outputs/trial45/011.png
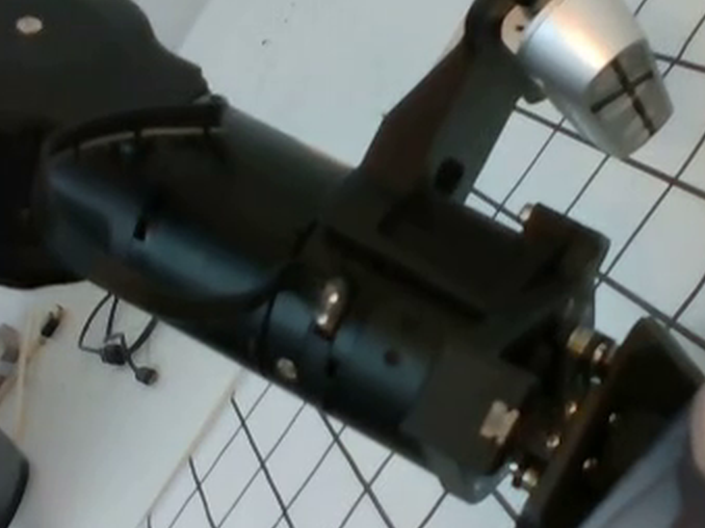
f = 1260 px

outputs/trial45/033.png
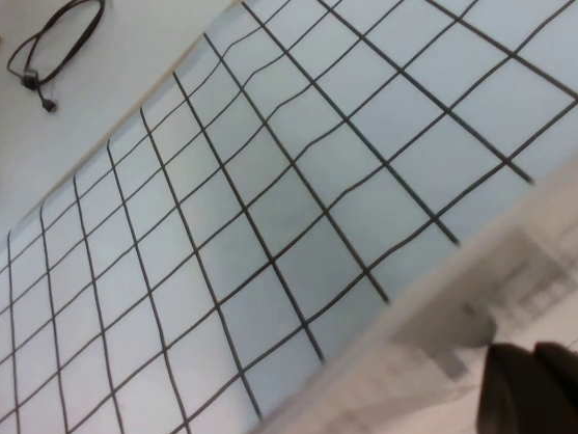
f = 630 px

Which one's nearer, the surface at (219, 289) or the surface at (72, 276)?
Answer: the surface at (219, 289)
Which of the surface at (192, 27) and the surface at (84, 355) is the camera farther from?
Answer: the surface at (192, 27)
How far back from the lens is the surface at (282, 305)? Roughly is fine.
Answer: ~13 inches
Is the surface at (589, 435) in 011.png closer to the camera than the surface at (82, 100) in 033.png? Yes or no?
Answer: yes
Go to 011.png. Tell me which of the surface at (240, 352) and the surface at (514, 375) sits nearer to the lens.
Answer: the surface at (514, 375)
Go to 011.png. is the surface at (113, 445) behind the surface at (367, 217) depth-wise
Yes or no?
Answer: yes
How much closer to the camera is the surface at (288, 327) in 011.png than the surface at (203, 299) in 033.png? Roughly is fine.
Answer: 3 inches
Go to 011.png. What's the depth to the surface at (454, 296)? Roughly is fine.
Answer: ~11 inches
